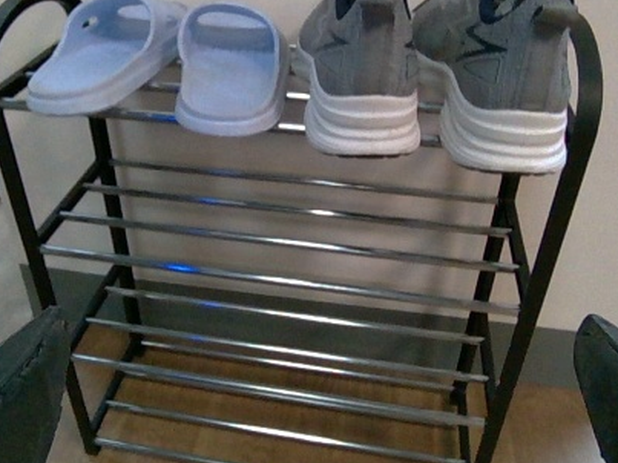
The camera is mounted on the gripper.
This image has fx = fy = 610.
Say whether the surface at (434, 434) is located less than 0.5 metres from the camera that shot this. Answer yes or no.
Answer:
no
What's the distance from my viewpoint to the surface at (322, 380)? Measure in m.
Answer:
0.907
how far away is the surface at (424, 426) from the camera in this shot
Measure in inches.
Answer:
33.4
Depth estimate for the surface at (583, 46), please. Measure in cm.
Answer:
38.5
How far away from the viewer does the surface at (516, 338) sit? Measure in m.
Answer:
0.527
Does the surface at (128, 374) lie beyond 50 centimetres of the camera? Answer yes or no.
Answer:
yes
